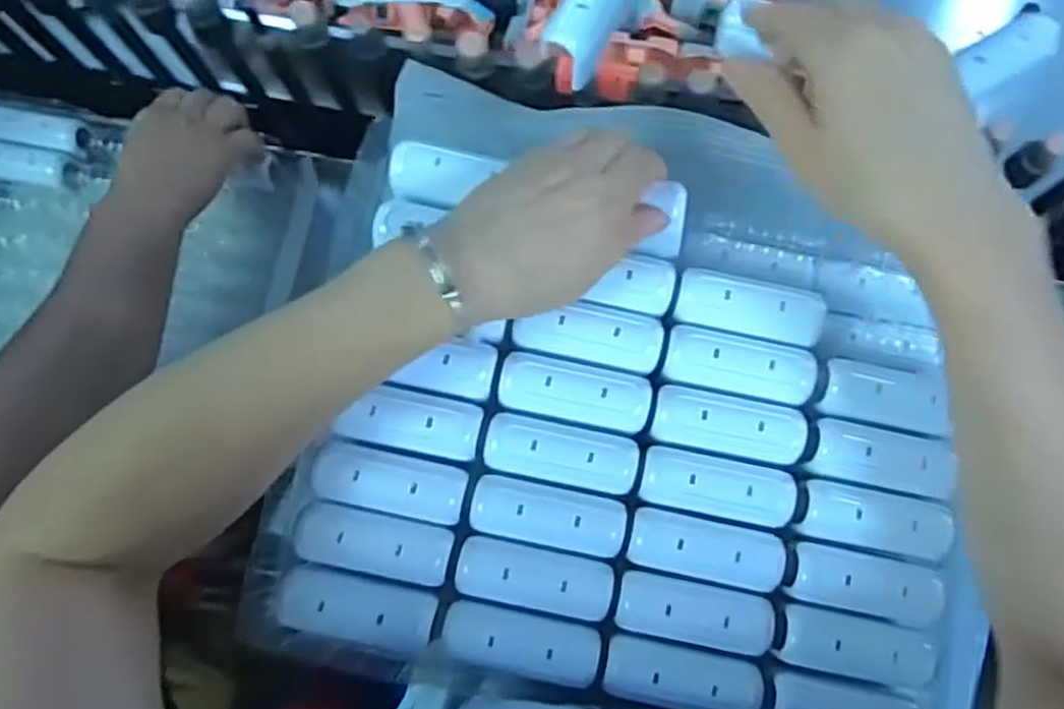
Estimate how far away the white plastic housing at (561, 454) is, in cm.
38.0
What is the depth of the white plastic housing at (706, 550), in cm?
37.4
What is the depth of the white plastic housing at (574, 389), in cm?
38.4
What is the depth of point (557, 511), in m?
0.366
